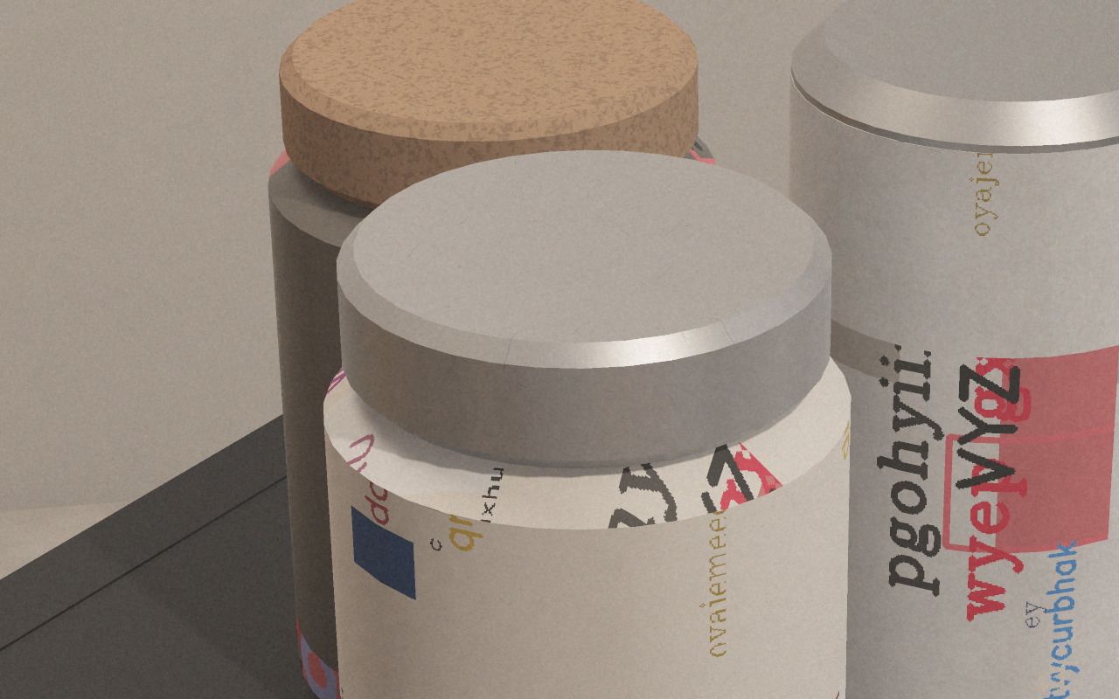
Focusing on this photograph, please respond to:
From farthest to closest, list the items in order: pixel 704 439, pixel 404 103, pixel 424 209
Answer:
pixel 404 103
pixel 424 209
pixel 704 439

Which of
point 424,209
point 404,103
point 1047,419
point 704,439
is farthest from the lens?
point 404,103

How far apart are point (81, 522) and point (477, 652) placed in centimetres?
258.2

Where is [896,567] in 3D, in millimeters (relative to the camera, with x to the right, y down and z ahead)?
(43, 28, 432)

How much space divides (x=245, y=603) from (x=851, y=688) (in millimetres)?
151

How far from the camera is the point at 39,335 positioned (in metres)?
2.87

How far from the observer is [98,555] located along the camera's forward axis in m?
0.58

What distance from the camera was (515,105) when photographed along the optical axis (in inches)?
18.73

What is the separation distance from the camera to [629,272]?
0.37 metres

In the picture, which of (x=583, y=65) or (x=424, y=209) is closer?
(x=424, y=209)

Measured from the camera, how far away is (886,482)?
428mm

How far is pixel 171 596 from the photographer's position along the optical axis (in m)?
0.57

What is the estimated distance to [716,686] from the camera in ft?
1.23

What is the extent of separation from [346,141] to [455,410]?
0.12m

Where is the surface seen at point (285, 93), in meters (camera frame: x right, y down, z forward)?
(-0.040, -0.037, 0.489)

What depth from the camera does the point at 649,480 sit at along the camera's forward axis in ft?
1.19

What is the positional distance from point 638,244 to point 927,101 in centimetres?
4.8

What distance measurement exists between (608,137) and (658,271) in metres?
0.11

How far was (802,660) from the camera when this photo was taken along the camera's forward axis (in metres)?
0.38

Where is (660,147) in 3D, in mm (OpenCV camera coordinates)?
(14, -29, 483)

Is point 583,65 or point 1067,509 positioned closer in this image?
point 1067,509

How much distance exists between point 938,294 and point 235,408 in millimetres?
2536

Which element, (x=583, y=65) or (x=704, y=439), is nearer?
(x=704, y=439)
